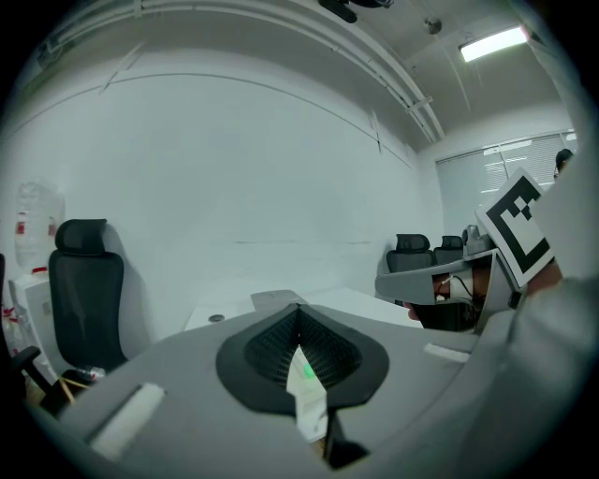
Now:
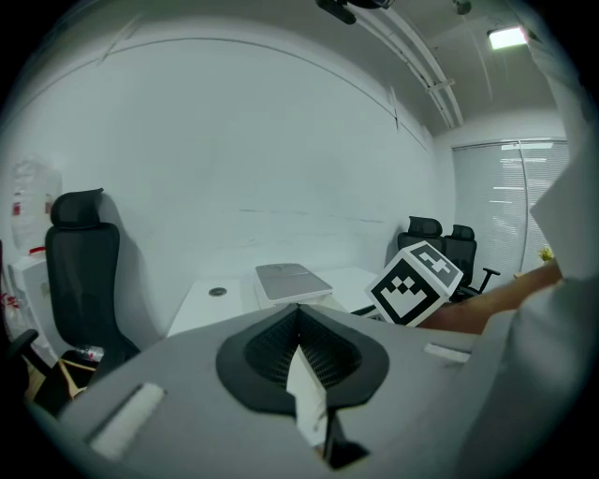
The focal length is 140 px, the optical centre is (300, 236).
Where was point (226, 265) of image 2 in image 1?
[224, 293]
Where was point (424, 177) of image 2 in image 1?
[409, 193]
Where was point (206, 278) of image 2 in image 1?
[204, 305]
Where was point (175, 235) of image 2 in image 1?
[176, 265]
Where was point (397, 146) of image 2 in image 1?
[380, 168]
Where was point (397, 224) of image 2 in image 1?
[385, 243]
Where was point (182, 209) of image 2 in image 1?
[182, 242]
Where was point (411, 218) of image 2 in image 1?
[398, 236]
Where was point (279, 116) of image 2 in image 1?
[268, 153]
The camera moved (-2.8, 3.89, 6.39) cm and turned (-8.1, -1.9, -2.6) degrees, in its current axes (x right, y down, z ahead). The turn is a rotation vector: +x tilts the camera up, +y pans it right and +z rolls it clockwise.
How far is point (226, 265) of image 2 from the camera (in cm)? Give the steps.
In image 1: (224, 293)
Lens distortion: too large to triangulate
Estimated depth ~ 57.7 cm
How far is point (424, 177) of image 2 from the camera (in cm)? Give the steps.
In image 1: (409, 193)
Lens distortion: too large to triangulate
Estimated depth ~ 141.6 cm
